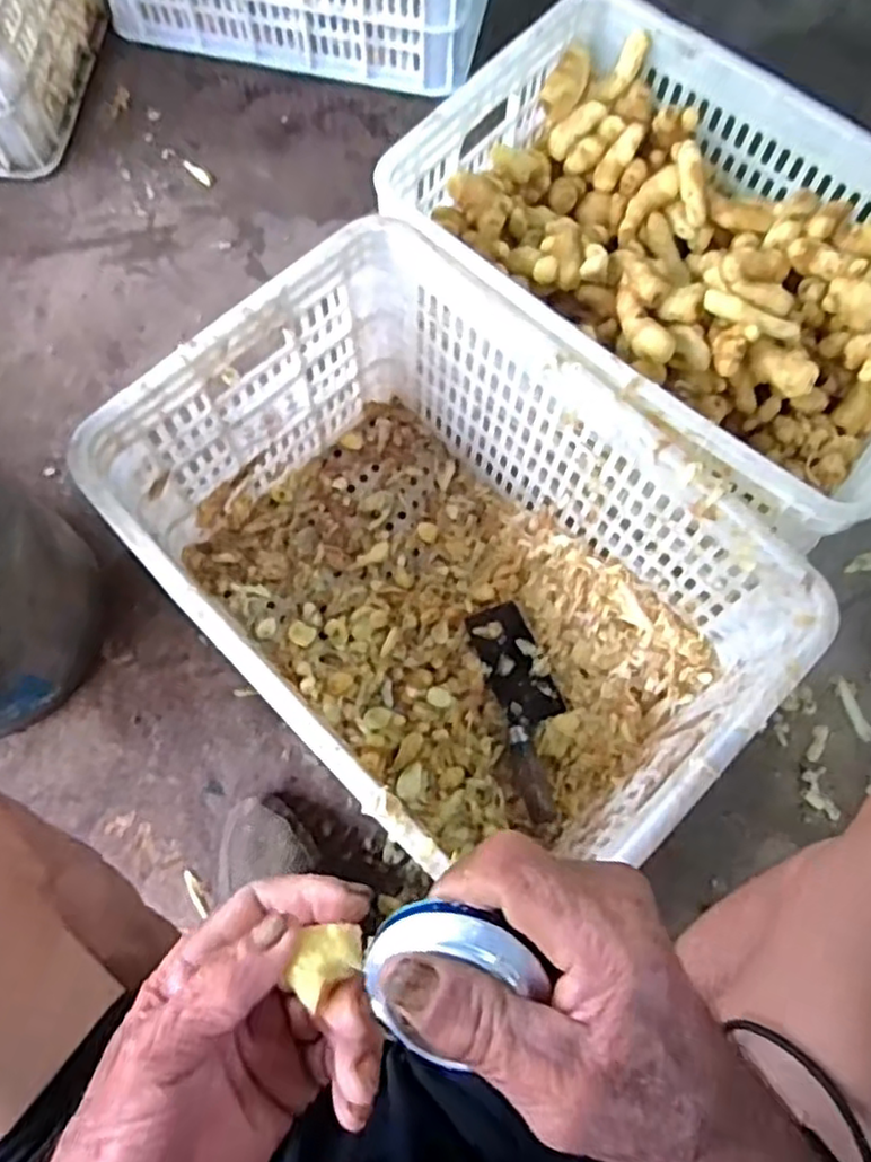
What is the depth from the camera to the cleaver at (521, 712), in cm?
77.7
